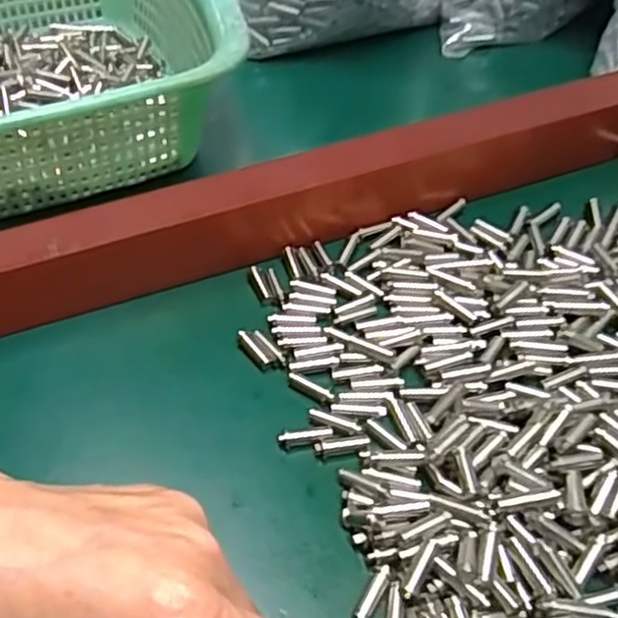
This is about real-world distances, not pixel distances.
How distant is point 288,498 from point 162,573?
9.6cm

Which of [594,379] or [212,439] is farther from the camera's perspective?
[594,379]

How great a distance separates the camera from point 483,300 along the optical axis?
32.6 cm

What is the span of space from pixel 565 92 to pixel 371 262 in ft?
0.448

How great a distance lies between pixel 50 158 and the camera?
0.327 metres

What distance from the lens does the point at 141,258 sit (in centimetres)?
30.6

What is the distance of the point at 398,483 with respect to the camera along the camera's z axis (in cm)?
25.8

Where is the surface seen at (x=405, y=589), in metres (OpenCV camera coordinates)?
(0.030, 0.093, 0.230)

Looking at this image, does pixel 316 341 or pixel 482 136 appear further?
pixel 482 136

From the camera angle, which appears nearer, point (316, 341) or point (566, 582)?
point (566, 582)

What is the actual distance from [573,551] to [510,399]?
0.065 metres

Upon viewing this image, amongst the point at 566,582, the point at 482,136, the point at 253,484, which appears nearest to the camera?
the point at 566,582

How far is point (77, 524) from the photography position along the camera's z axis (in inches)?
6.90

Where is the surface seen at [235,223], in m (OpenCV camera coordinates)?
(-0.036, -0.038, 0.320)

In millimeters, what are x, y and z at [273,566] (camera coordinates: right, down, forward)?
(-13, 90, 238)

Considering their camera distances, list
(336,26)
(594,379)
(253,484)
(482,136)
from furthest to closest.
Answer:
(336,26) > (482,136) > (594,379) > (253,484)

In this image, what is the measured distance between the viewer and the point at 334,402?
284 millimetres

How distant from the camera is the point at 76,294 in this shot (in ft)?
0.994

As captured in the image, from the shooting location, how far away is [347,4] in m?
0.453

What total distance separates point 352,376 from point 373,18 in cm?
27.7

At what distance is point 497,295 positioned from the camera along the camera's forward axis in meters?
0.326

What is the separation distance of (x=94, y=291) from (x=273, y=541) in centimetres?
13.9

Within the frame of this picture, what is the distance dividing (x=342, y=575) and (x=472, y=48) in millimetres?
371
